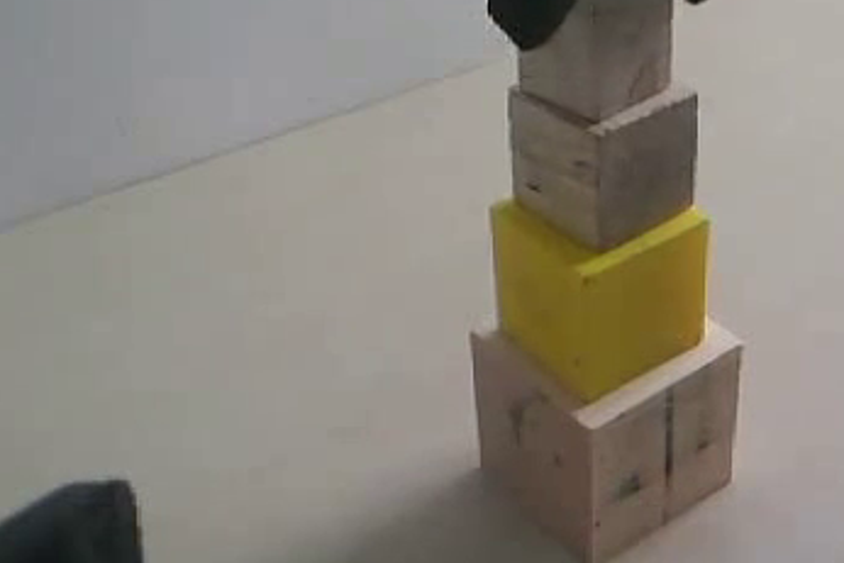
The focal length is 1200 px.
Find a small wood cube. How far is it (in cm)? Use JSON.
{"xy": [603, 471], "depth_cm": 45.7}
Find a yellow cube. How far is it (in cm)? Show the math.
Position in the image: (603, 318)
Endpoints: (498, 299), (705, 306)
Size in the image = √((705 − 498)² + (306 − 299)²) = 207 px
Actual size ≈ 8.1 cm
Depth = focal length × actual size ÷ size in the image = 1200 × 8.1 ÷ 207 = 47.0 cm
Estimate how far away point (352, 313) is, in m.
0.625
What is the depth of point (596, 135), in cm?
40.0
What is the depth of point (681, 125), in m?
0.423
